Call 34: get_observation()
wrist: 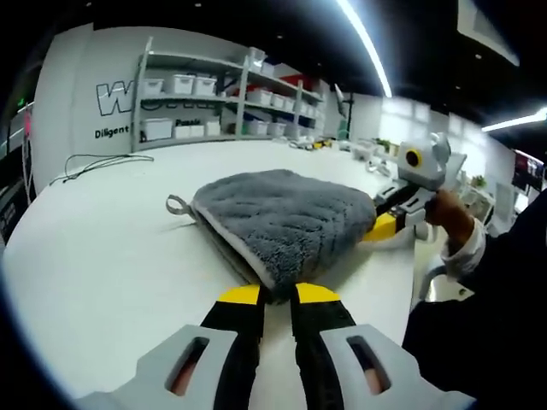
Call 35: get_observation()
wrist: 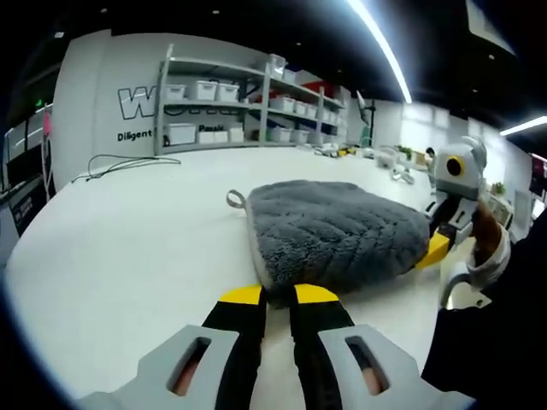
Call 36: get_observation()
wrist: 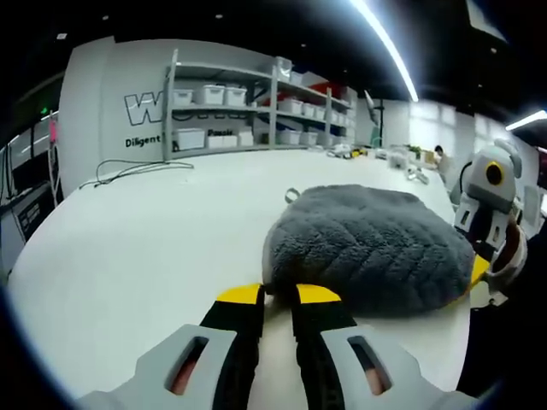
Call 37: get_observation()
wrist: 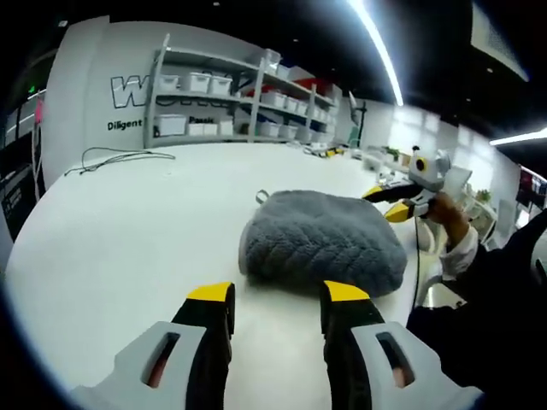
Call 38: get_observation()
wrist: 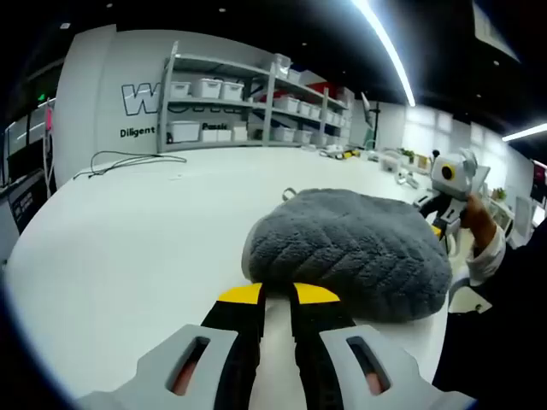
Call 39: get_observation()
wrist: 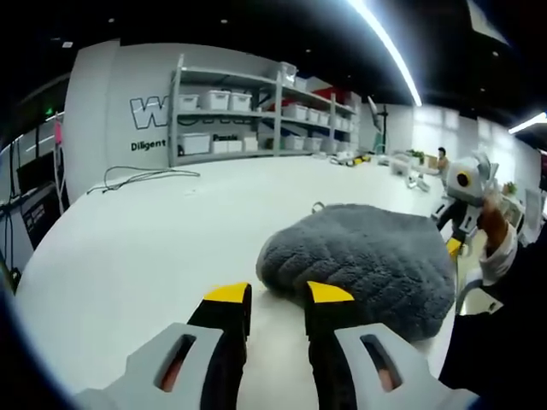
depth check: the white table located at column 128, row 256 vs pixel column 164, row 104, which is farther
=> Pixel column 164, row 104.
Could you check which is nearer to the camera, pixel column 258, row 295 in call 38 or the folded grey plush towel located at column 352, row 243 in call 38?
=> Pixel column 258, row 295 in call 38.
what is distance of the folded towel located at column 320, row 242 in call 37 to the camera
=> Around 16.2 centimetres.
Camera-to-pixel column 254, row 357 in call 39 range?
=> Around 10.1 centimetres.
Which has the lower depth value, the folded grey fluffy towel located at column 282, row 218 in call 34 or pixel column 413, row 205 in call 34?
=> The folded grey fluffy towel located at column 282, row 218 in call 34.
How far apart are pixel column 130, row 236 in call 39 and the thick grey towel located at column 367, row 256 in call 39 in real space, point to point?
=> Around 33.9 centimetres.
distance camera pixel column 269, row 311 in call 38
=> Around 12.8 centimetres.
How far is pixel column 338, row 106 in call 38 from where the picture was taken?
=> Around 392.9 centimetres.
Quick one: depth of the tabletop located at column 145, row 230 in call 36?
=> Around 21.3 centimetres.
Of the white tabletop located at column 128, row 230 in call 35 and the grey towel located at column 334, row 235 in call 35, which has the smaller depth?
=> The grey towel.
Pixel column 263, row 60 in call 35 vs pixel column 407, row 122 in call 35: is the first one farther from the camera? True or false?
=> False.
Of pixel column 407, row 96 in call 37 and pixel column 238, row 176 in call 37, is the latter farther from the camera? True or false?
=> False.
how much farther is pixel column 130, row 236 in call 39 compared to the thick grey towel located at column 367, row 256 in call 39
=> Around 12.1 centimetres.
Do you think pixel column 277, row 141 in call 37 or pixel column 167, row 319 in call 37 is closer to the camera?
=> Pixel column 167, row 319 in call 37.
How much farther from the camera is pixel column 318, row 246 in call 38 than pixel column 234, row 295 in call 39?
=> 2.6 centimetres.
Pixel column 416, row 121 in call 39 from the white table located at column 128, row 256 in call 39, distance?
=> Around 658.4 centimetres.
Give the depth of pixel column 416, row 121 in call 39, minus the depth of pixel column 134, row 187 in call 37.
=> 366.7 centimetres.
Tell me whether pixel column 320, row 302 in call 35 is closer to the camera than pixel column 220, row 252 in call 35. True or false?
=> True.
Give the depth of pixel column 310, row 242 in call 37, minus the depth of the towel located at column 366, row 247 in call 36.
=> 5.1 centimetres.
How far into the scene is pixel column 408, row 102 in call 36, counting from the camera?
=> Around 396.2 centimetres.
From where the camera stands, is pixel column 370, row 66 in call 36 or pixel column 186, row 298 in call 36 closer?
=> Pixel column 186, row 298 in call 36.
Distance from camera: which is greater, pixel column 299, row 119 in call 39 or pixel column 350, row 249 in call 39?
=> Pixel column 299, row 119 in call 39.
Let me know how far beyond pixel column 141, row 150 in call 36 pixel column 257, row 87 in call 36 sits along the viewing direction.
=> Around 86.6 centimetres.
